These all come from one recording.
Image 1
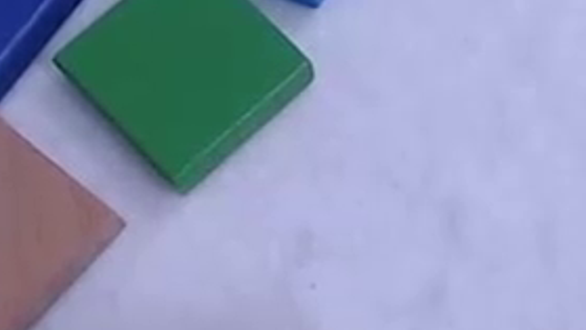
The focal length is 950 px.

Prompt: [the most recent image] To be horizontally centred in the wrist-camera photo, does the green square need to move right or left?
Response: right

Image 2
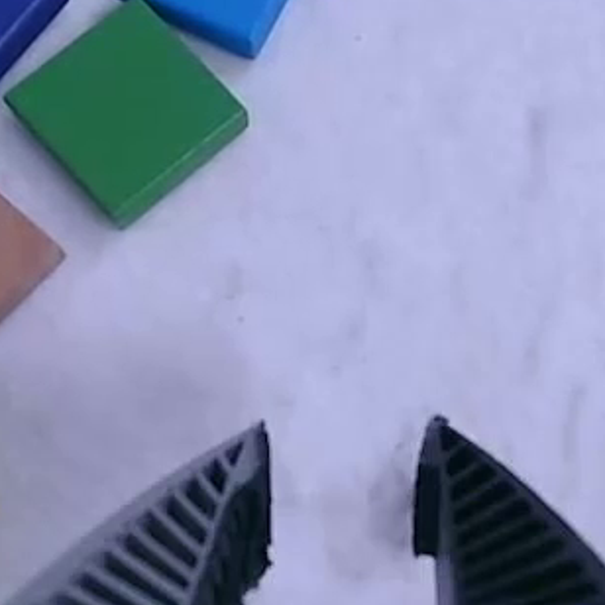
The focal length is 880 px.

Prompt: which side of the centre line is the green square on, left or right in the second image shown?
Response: left

